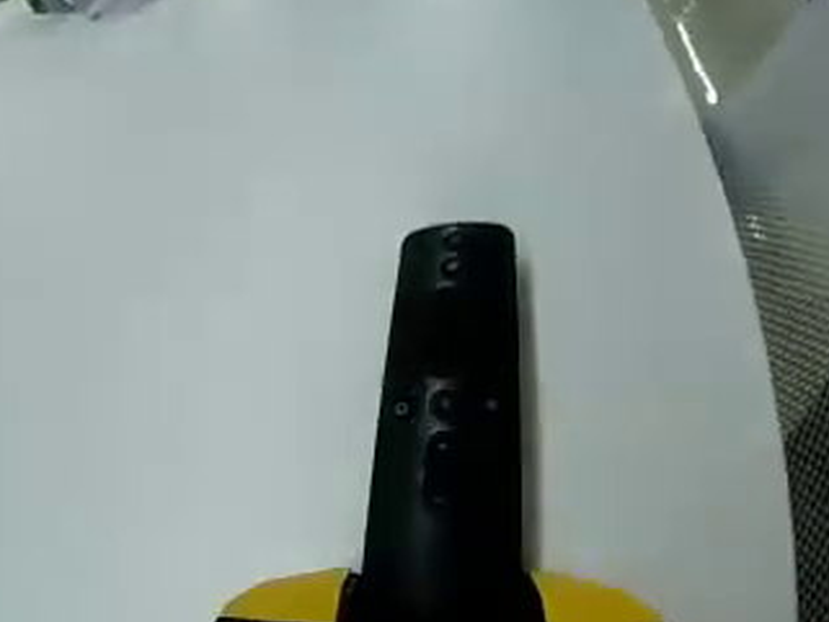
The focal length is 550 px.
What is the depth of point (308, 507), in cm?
13.7
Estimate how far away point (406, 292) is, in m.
0.15
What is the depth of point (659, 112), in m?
0.25
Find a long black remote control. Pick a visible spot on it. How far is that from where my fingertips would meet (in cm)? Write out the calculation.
Where the fingertips would meet: at (432, 507), depth ≈ 12.4 cm
Long black remote control: at (435, 600), depth ≈ 9.8 cm
Ahead = object depth − fingertip depth = 9.8 − 12.4 = -2.6 cm
Right of the fingertips ≈ 0.1 cm
Down from the fingertips ≈ 1.0 cm
Total distance = √(ahead² + right² + down²) = √((-2.6)² + 0.1² + 1.0²) = 2.8 cm
